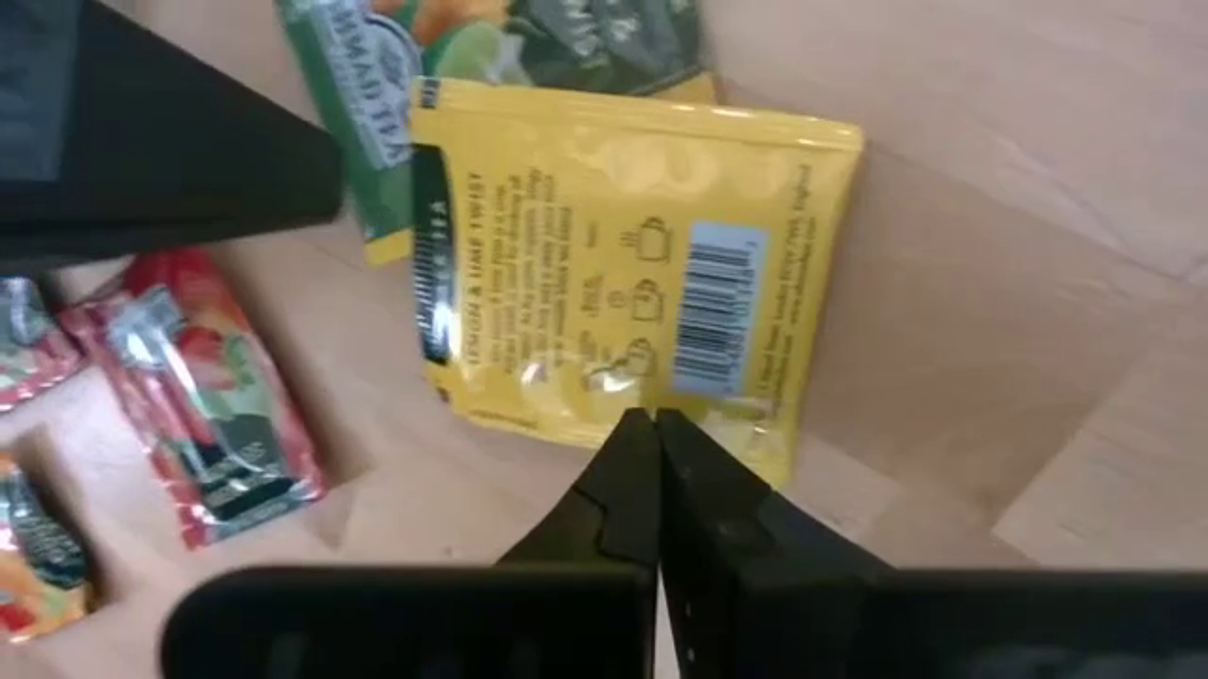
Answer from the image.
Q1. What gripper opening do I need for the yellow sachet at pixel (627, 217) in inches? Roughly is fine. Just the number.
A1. 3

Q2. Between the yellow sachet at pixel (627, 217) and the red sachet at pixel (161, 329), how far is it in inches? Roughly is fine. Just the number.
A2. 5

